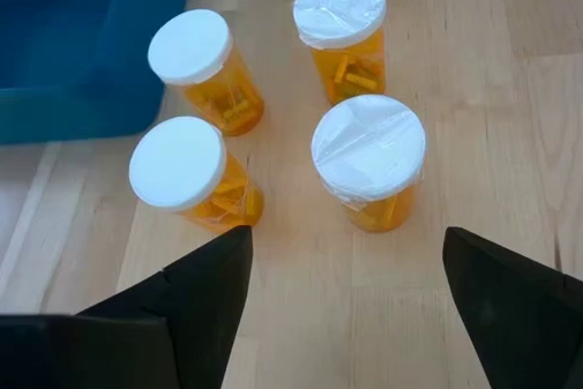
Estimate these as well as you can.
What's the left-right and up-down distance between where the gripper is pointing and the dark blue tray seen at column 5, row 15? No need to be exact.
left 0.31 meters, up 0.09 meters
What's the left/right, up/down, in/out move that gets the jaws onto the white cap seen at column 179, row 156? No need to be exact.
left 0.07 meters, up 0.01 meters, forward 0.06 meters
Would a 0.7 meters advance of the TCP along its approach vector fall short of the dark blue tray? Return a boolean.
false
